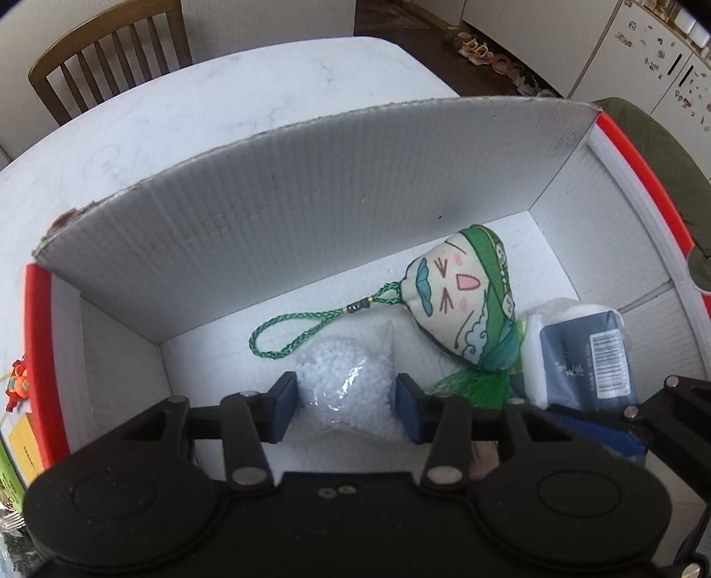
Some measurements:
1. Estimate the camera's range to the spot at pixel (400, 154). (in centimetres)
12.1 cm
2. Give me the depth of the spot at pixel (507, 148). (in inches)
5.5 in
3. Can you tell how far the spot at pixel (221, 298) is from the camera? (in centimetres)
16.1 cm
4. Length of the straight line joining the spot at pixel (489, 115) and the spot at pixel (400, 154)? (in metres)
0.045 m
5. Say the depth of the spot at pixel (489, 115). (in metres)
0.115 m
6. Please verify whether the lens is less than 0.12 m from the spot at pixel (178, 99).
nope
